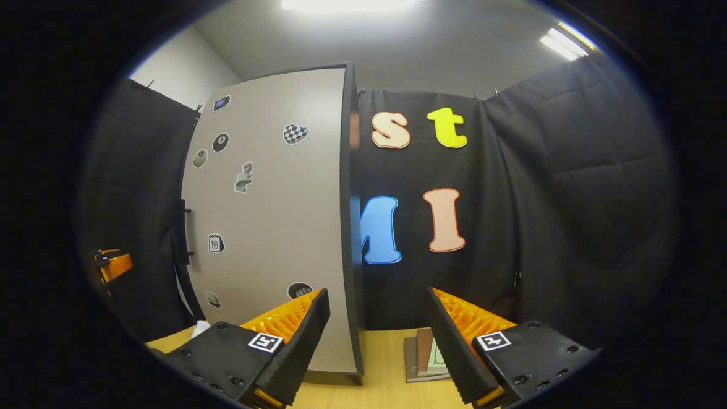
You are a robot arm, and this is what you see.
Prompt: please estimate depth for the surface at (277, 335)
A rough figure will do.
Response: It's roughly 7 centimetres from the lens.

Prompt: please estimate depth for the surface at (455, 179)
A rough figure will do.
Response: It's roughly 80 centimetres from the lens.

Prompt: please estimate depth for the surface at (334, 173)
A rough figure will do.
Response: It's roughly 34 centimetres from the lens.

